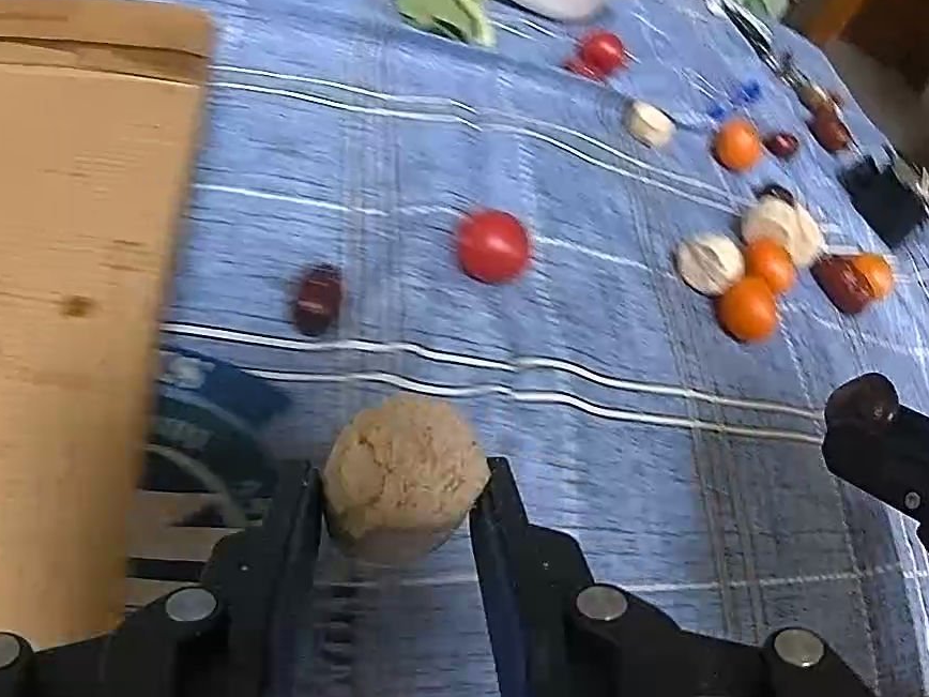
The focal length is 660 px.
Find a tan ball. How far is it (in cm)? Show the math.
Position in the image: (405, 479)
Edge pixels: (329, 516), (475, 440)
Span in pixels = √((475 − 329)² + (516 − 440)²) = 165 px
Real span ≈ 2.7 cm
Distance from the camera = focal length × real span / span in pixels = 660 × 2.7 / 165 = 10.8 cm
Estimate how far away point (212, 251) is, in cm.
24.0
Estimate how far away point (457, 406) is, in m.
0.229
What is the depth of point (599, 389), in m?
0.252
